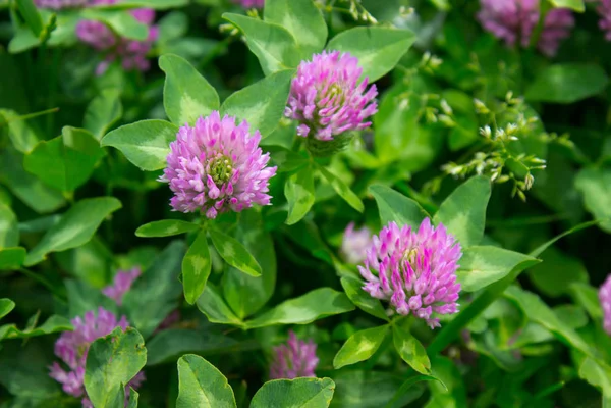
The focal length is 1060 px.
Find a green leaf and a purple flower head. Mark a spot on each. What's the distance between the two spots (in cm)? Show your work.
Green leaf: at (304, 309), depth: about 28.7 cm
Purple flower head: at (217, 167), depth: about 26.4 cm
Offset in the image plane: about 4.3 cm
Depth offset = 28.7 - 26.4 = 2.3 cm
Distance = sqrt(offset in the image plane^2 + depth offset^2) = sqrt(4.3^2 + 2.3^2) = 4.9 cm
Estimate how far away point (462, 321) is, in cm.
29.7
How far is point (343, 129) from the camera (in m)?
0.28
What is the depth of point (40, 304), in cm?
32.9
